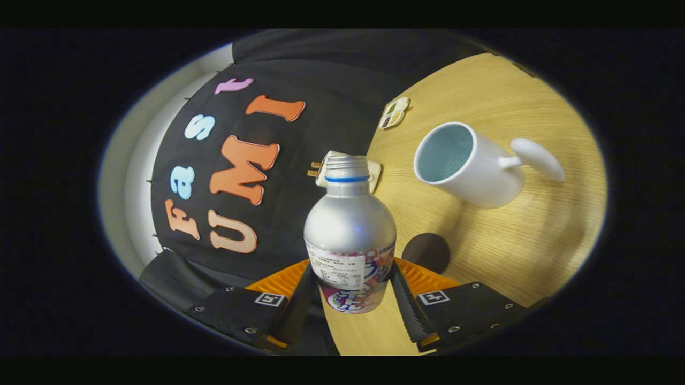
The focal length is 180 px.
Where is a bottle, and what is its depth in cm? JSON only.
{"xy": [350, 230], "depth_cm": 9.2}
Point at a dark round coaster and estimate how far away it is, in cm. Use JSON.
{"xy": [426, 249], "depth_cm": 22.8}
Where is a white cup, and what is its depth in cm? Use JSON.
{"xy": [479, 183], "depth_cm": 10.8}
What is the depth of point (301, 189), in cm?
77.6
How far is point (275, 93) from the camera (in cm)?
58.8
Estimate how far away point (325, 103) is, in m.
0.648
